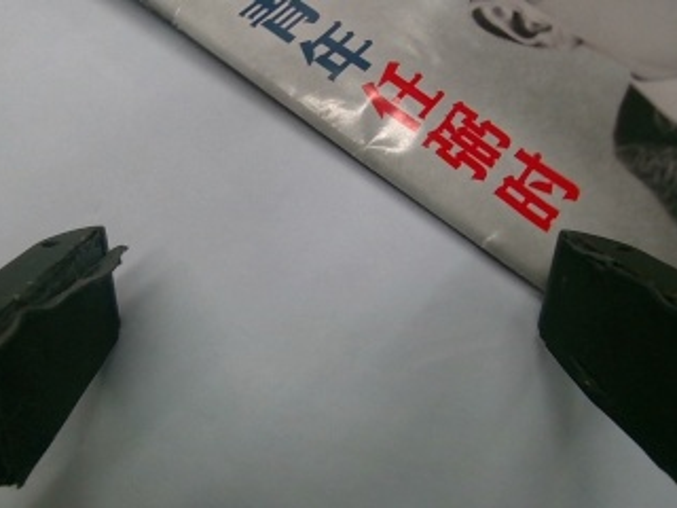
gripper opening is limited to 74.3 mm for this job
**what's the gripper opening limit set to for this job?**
74.3 mm

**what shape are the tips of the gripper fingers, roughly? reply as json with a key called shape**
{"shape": "tapered wedge"}

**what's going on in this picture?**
two dark gripper fingers are open over a pale surface, with a grey printed cover with chinese characters and part of a person's picture at the top right.

**What's the depth to the magazine at pixel 445,128?**
Looks like 118 mm.

**Estimate the camera's range to the spot at 381,468.**
Roughly 90 mm.

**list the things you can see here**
printed book or magazine, two gripper fingers, pale surface

**From this vantage point, how far off is the spot at 235,96?**
The depth is 119 mm.

